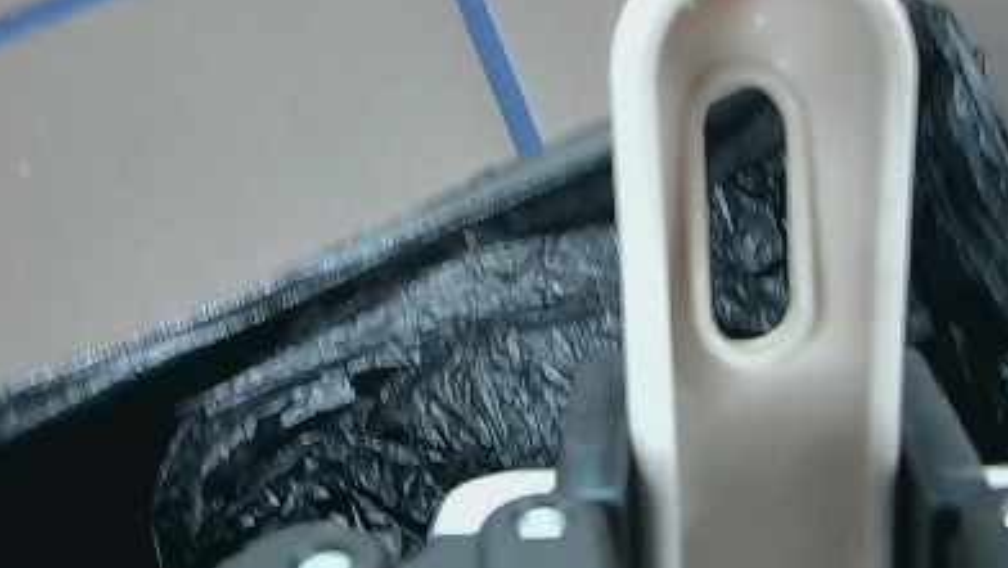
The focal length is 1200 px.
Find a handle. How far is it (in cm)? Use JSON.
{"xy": [765, 438], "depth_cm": 14.9}
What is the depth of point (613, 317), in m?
0.42
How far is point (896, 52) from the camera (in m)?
0.13
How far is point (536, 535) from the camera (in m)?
0.11
